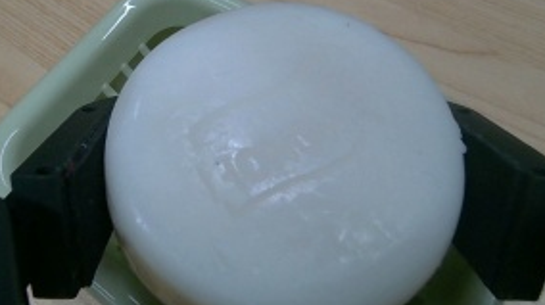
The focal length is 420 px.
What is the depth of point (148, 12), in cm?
12.8
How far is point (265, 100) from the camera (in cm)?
7.2
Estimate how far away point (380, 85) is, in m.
0.074
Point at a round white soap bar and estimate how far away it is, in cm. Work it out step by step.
Location: (284, 148)
Endpoints: (106, 171), (463, 171)
Span in the image = 463 - 106 = 357 px
Actual span ≈ 6.1 cm
Distance from the camera = focal length × actual span / span in the image = 420 × 6.1 / 357 = 7.2 cm
